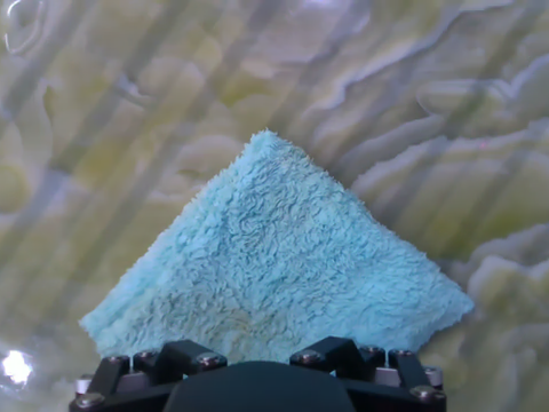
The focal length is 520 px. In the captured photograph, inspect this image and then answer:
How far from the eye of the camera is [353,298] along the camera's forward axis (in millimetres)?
266

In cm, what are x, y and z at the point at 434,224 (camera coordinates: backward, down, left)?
(-28.6, 1.0, -8.8)

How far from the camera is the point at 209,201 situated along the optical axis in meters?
0.265

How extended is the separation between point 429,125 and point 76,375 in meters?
0.233

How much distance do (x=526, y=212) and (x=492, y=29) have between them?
0.102 metres

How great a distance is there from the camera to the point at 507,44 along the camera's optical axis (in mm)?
283

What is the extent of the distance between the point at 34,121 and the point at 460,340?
0.258 m

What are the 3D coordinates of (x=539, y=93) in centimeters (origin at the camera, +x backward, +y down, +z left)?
(-28.6, -6.2, -14.5)

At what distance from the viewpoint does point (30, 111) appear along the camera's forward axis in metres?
0.268

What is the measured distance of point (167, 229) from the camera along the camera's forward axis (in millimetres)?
269

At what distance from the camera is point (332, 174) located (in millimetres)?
281

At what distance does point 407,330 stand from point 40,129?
0.712ft

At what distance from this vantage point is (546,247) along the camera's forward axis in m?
0.291

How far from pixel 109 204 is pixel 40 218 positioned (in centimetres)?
3.6

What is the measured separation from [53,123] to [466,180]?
22.3 cm

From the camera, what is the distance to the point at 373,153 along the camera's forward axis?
0.282m

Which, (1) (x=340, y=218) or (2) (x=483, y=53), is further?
(2) (x=483, y=53)

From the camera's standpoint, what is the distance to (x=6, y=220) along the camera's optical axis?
0.270 metres

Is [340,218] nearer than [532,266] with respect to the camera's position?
Yes

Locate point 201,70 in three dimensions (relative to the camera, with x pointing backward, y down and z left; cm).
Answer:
(-27.3, -7.2, 3.9)
